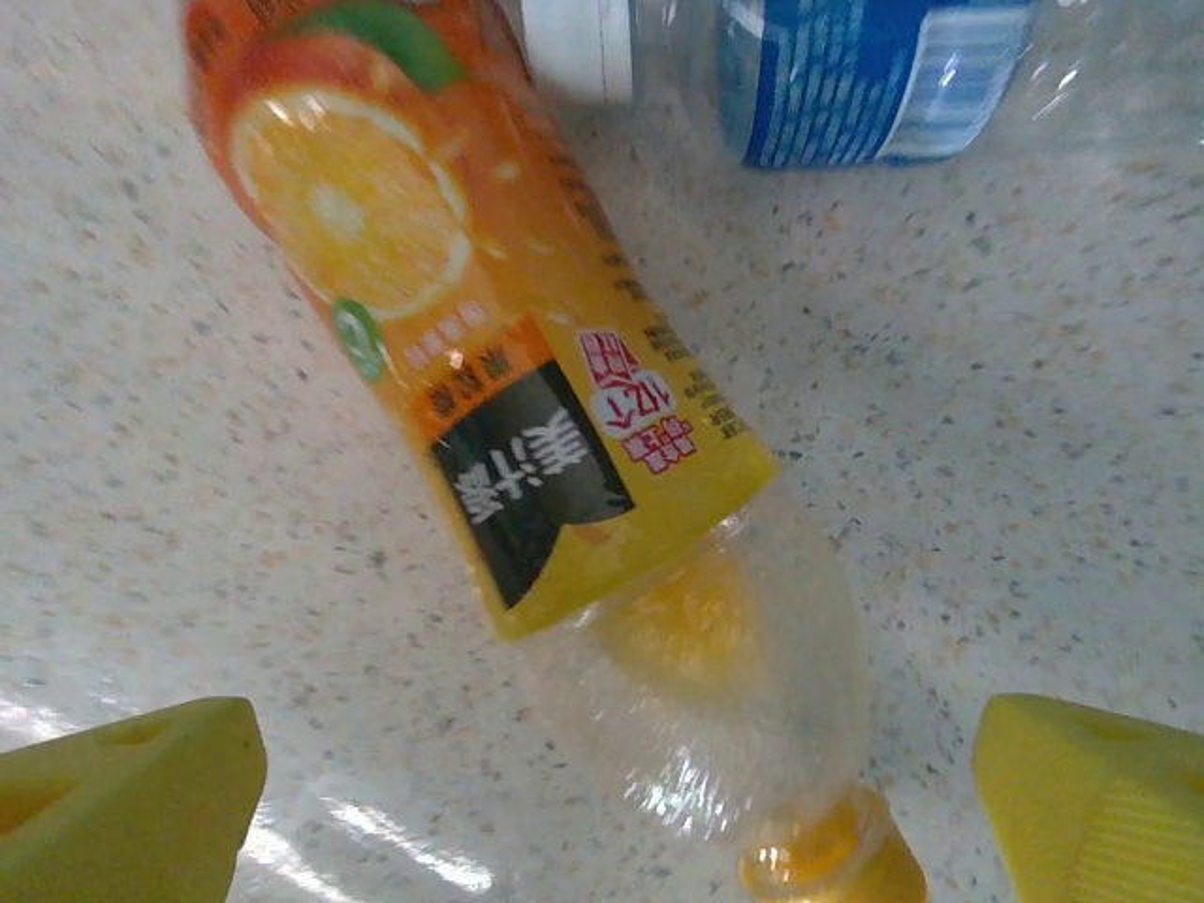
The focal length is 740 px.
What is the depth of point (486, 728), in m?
0.173
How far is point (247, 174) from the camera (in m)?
0.128
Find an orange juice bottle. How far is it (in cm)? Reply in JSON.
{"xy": [636, 540], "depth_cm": 11.3}
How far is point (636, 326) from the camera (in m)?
0.126
